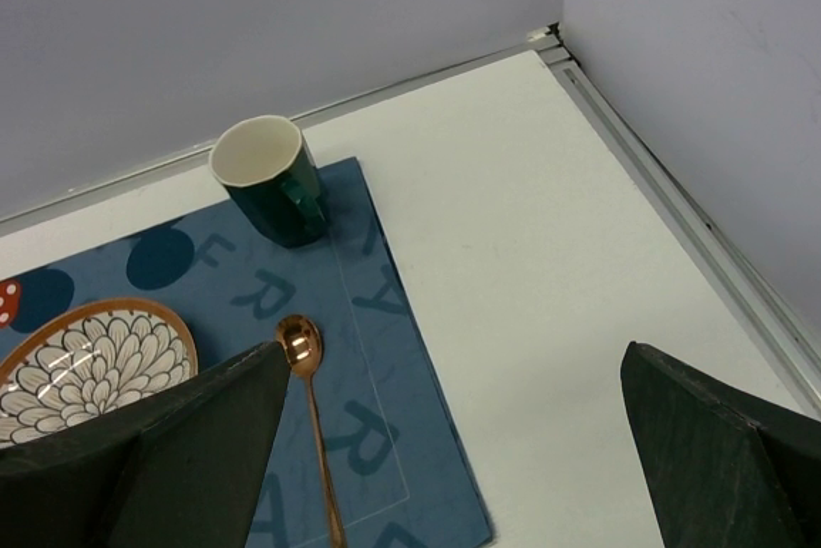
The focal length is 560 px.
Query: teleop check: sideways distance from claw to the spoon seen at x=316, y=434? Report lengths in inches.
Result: 4.2 inches left
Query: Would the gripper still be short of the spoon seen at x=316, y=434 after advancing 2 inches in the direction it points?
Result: Yes
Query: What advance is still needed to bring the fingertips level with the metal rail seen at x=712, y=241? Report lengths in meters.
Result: 0.285 meters
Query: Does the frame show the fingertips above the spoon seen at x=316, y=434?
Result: Yes
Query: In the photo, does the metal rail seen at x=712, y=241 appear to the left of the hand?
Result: No
